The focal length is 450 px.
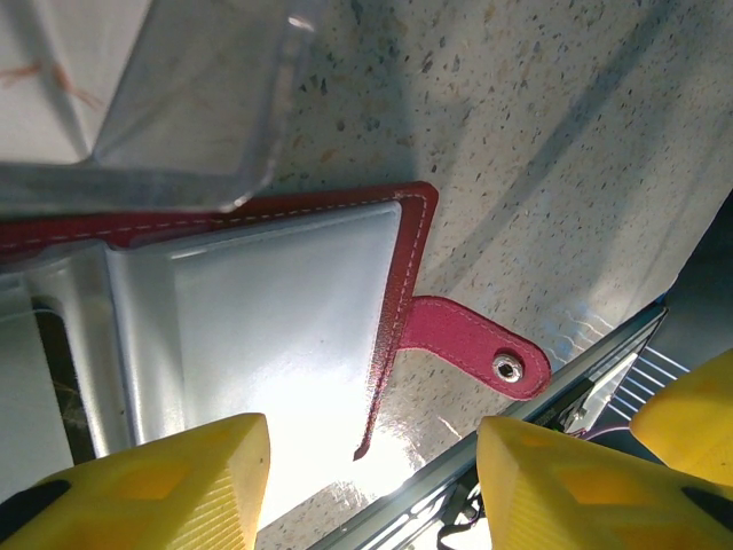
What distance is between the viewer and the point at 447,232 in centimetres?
13.8

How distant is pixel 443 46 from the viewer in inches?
3.89

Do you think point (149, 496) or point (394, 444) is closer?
point (149, 496)

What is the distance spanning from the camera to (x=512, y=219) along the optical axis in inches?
6.38

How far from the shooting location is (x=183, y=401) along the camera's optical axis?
0.087 m

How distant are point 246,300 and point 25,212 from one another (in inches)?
1.44

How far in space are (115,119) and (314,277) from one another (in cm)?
4.6

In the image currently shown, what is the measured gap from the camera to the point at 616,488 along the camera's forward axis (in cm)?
6.7

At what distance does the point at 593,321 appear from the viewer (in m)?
0.328

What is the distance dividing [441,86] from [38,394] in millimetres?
100

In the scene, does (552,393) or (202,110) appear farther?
(552,393)

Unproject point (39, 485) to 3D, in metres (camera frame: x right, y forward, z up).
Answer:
(-0.046, 0.062, -0.030)

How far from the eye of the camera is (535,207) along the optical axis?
170 mm

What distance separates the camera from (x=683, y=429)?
0.372ft

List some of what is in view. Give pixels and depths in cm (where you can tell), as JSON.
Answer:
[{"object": "card holder", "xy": [263, 321], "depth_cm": 9.1}, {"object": "transparent acrylic tray", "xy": [172, 115]}, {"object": "speckled table", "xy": [551, 138], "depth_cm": 15.1}]

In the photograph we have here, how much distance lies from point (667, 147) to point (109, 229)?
269mm

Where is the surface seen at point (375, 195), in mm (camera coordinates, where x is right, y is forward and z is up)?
(2, 101, 18)

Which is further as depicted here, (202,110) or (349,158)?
(349,158)
